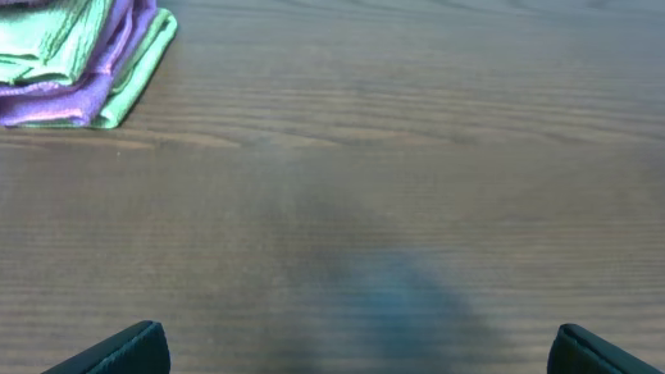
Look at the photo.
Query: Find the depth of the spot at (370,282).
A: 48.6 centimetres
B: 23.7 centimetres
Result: B
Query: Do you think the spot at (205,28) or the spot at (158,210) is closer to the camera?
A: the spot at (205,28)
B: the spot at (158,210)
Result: B
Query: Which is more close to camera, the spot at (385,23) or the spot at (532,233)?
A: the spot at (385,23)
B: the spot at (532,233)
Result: B
